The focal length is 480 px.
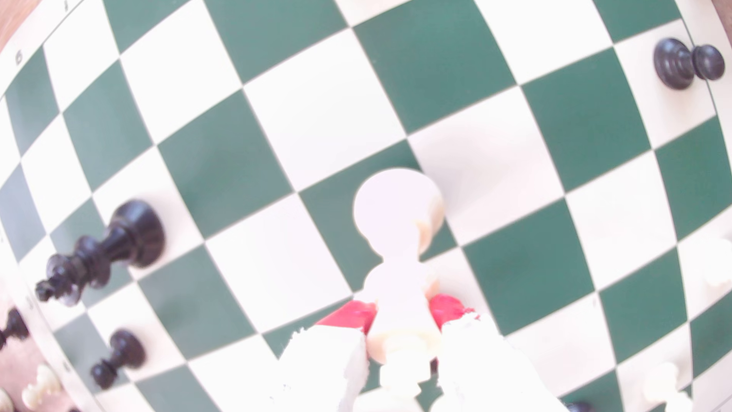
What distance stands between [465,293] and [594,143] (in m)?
0.064

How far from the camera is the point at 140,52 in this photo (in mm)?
137

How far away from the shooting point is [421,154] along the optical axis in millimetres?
138

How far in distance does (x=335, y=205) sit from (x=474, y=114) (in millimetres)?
49

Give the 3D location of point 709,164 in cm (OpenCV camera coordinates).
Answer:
(12.5, -1.6, 12.9)

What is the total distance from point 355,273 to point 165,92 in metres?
0.087

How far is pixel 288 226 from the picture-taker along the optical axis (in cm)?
14.7

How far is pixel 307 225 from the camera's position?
0.480ft

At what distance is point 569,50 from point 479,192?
0.177 feet

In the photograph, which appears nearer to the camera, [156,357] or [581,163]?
[581,163]

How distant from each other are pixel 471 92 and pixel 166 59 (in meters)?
0.099

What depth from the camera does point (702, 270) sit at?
0.453 feet

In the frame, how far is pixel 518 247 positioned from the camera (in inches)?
5.61

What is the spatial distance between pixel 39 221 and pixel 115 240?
0.067m

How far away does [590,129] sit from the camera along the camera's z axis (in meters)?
0.132

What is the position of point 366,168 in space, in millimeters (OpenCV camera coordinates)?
(0, -11, 141)

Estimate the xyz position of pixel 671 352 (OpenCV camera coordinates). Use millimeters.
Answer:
(124, 59, 147)

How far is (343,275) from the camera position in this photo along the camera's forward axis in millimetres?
149

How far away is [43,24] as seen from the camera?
0.136 metres
